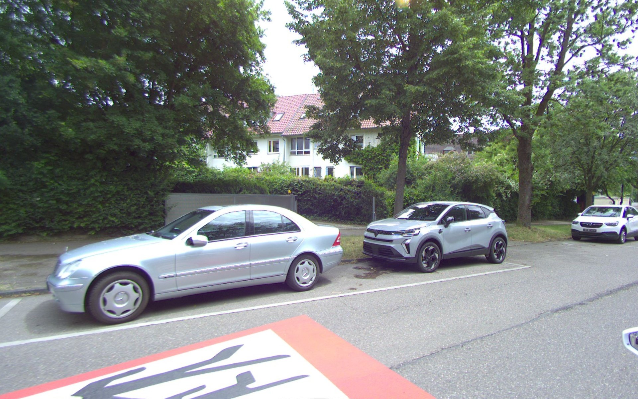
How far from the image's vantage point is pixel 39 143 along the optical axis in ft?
28.3

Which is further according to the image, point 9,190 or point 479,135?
point 479,135

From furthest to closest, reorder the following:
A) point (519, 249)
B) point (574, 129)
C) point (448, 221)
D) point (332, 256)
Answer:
point (574, 129)
point (519, 249)
point (448, 221)
point (332, 256)

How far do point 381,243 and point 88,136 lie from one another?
800 centimetres

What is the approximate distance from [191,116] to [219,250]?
7330mm

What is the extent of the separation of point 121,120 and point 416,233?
7.76m

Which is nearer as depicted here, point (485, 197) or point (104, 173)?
point (104, 173)

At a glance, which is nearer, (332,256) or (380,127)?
(332,256)

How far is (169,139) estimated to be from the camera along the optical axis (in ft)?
29.5

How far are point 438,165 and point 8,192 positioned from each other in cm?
1860

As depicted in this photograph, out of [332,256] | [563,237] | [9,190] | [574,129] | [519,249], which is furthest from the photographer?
[574,129]

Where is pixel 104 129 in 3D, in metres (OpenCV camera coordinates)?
(-5.73, -1.83, 8.63)

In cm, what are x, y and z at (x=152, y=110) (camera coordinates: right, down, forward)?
(-486, -253, 943)

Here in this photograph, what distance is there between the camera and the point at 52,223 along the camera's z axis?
9.04 metres

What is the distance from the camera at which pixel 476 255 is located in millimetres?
9399

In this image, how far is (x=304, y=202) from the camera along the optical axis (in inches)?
667

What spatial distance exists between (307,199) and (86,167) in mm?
9704

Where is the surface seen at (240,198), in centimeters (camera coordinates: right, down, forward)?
(-301, -12, 1213)

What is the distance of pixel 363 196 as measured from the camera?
16.0 metres

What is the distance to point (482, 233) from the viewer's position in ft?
27.4

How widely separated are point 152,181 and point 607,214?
1782cm

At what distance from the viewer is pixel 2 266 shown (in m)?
6.02

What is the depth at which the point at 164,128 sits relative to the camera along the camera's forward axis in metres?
8.97
